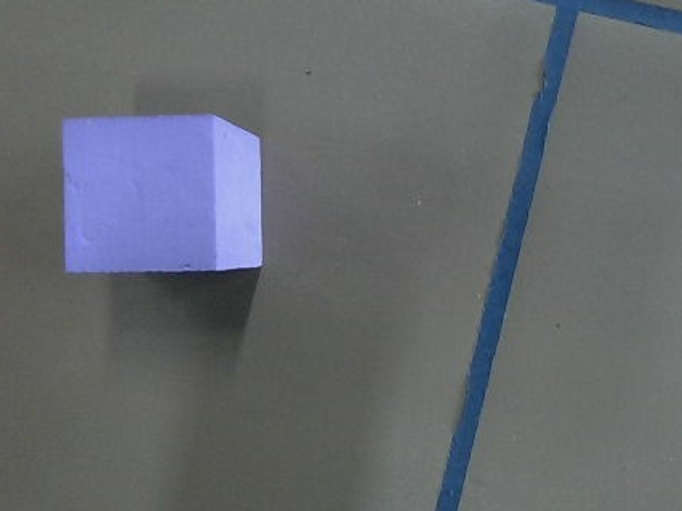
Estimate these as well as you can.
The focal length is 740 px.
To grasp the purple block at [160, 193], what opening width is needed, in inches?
3.2 in

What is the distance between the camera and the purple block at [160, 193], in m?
0.283 m

